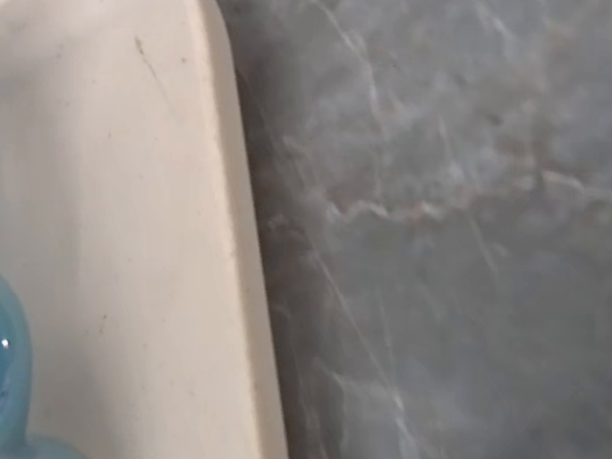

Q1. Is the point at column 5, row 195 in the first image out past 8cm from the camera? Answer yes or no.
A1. yes

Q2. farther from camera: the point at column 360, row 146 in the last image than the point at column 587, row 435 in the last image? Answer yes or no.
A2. yes

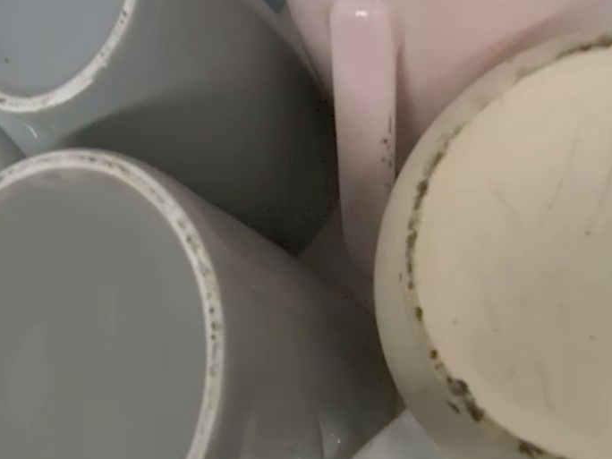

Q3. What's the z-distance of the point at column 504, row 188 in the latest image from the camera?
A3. Relative to the camera, the point at column 504, row 188 in the latest image sits at a depth of 10.7cm.

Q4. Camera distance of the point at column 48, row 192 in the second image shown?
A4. The camera depth at the point at column 48, row 192 in the second image shown is 11.3cm.

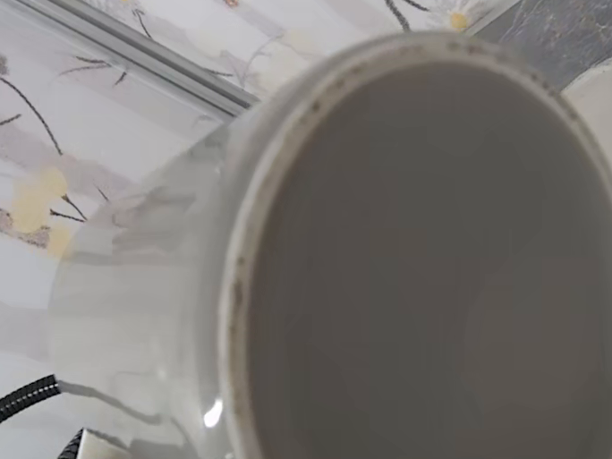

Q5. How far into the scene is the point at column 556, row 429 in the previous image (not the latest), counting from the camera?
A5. From the lens, the point at column 556, row 429 in the previous image (not the latest) is about 9.2cm away.

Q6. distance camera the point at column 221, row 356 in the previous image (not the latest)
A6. The camera sees the point at column 221, row 356 in the previous image (not the latest) at a depth of 9.1cm.

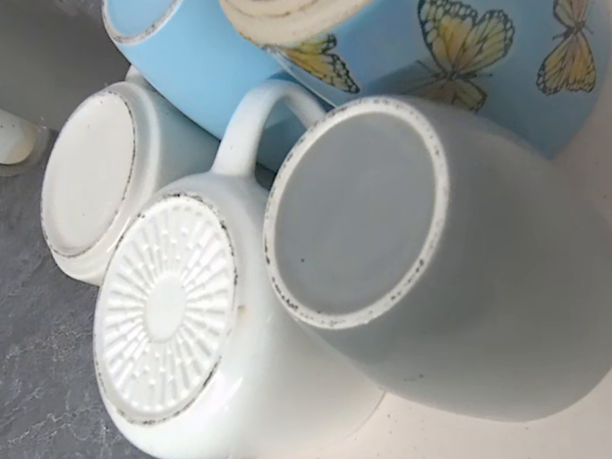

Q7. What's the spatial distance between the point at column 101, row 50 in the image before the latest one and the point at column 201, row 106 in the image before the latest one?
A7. The segment joining the point at column 101, row 50 in the image before the latest one and the point at column 201, row 106 in the image before the latest one has a length of 14.4cm.

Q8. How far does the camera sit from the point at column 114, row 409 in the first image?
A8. The point at column 114, row 409 in the first image sits 11.7cm from the camera.

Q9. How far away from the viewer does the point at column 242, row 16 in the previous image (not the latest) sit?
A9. The estimated depth of the point at column 242, row 16 in the previous image (not the latest) from the camera is 77.3cm.

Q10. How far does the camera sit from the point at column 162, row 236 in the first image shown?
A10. Judging by eye, the point at column 162, row 236 in the first image shown is 11.4cm from the camera.

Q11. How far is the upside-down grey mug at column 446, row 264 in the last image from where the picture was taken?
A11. The camera's distance to the upside-down grey mug at column 446, row 264 in the last image comes out to 12.5cm.

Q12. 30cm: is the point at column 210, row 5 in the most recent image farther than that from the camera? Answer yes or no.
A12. no

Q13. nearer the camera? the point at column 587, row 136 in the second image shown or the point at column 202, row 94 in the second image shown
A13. From the camera's viewpoint, the closer of the point at column 587, row 136 in the second image shown and the point at column 202, row 94 in the second image shown is the point at column 587, row 136 in the second image shown.

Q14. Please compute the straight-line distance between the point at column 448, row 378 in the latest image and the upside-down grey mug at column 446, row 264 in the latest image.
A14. Straight-line distance, the point at column 448, row 378 in the latest image to the upside-down grey mug at column 446, row 264 in the latest image: 3.5cm.

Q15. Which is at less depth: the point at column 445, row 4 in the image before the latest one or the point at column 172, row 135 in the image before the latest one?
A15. From the camera's viewpoint, the closer of the point at column 445, row 4 in the image before the latest one and the point at column 172, row 135 in the image before the latest one is the point at column 445, row 4 in the image before the latest one.

